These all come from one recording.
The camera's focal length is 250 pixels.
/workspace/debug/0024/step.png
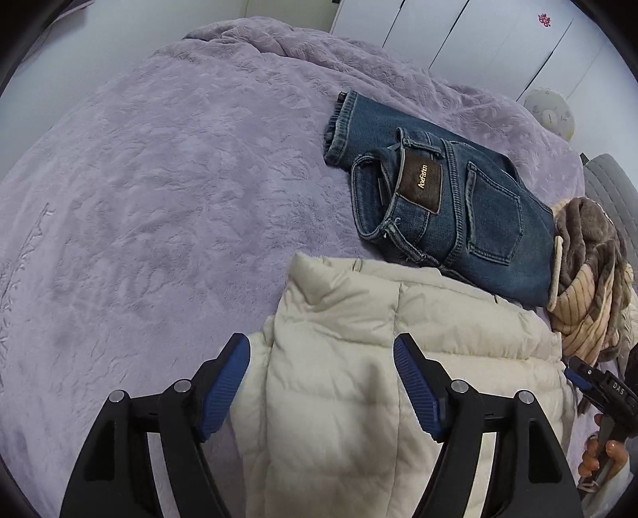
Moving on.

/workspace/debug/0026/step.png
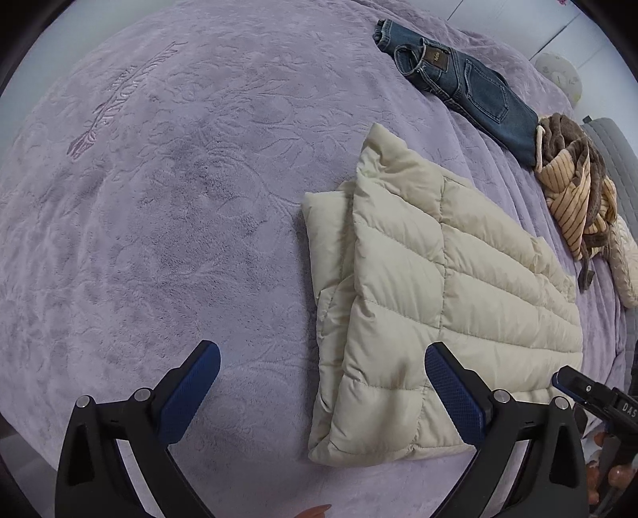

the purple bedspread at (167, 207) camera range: 161 millimeters.
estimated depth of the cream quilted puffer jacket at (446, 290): 149 millimeters.
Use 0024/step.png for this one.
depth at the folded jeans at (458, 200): 236 millimeters.
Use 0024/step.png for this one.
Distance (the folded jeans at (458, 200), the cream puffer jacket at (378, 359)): 204 millimeters.
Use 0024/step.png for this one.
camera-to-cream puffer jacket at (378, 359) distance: 137 millimeters.
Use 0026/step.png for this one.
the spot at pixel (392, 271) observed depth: 132 millimeters.
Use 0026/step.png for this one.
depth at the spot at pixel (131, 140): 161 millimeters.
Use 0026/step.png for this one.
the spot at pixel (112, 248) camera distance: 142 millimeters.
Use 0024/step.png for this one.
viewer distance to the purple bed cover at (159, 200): 190 millimeters.
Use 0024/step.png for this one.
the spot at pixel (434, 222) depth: 222 millimeters.
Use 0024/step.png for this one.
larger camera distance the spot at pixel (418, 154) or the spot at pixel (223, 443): The spot at pixel (418, 154).
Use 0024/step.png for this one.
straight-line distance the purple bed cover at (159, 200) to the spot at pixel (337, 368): 211 millimeters.
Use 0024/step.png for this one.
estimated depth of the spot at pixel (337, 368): 133 millimeters.
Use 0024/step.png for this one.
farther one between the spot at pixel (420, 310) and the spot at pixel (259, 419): The spot at pixel (420, 310).
